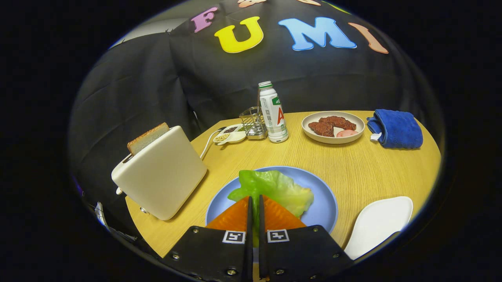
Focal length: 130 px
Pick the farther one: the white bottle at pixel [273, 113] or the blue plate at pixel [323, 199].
white bottle

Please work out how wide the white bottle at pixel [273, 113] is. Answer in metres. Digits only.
0.057

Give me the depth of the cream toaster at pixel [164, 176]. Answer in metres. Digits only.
0.205

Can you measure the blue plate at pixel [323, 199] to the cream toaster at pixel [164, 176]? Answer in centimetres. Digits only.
30.1

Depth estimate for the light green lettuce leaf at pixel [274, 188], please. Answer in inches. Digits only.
6.1

